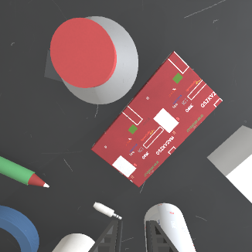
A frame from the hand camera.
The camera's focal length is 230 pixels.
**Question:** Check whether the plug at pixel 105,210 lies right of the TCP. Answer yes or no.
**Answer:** no

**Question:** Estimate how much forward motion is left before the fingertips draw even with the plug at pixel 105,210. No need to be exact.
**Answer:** ~13 centimeters

